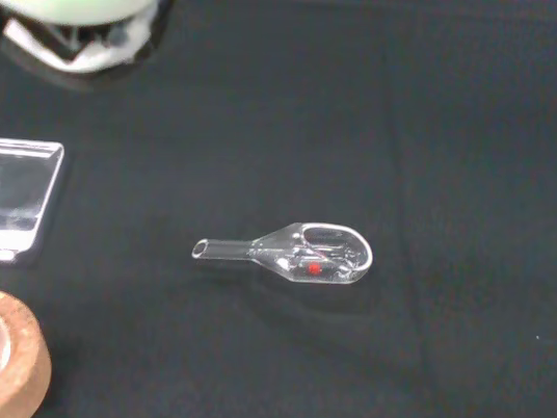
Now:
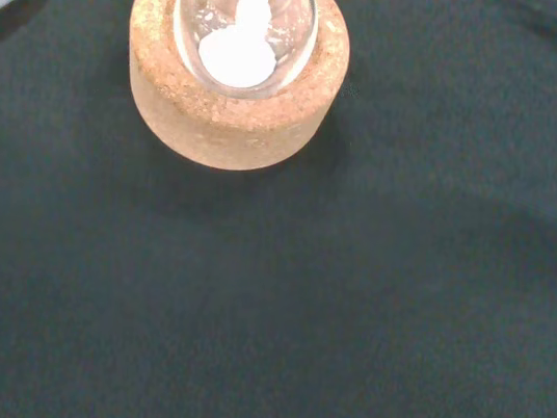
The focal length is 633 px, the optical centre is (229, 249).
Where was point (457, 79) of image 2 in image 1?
[155, 335]
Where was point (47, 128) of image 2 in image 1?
out of view
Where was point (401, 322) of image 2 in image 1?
out of view
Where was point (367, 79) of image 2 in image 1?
[83, 353]
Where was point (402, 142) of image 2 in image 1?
[110, 396]
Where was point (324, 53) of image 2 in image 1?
[18, 353]
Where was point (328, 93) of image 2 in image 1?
[19, 382]
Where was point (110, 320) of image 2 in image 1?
out of view
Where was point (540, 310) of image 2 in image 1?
out of view
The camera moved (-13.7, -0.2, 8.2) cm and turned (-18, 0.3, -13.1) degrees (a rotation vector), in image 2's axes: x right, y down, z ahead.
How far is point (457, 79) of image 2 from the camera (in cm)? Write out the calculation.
Same point in image 1: (155, 335)
Lens distortion: small
Without the rotation = (155, 335) rotated by (18, -0.3, 13.1) degrees = (156, 116)
Parallax in x = 156 - 457 = -301 px
Pixels from centre = 156 - 229 = -73 px
Depth = (focal length * move right - pixels from centre * move ahead) / parallax = (633 * (-13.7) - (-73) * 8.2) / (-301) = (-8672.1 - (-598.6)) / (-301) = -8073.5 / (-301) = 26.8 cm
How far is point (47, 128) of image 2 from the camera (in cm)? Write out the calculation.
Same point in image 1: out of view, so can't triangulate
Depth by eye ~ 23.2 cm
